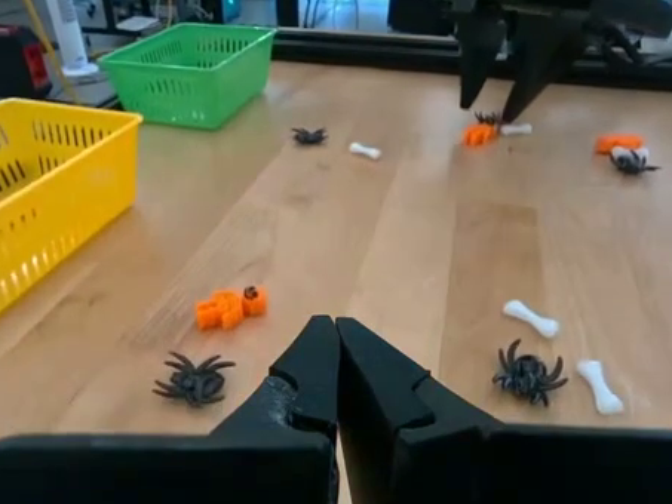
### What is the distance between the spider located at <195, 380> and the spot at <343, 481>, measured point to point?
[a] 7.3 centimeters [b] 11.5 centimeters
a

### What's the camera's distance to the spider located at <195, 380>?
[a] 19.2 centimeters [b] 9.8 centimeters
a

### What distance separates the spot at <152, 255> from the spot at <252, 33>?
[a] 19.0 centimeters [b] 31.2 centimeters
b

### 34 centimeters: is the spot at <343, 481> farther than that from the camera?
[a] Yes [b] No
b

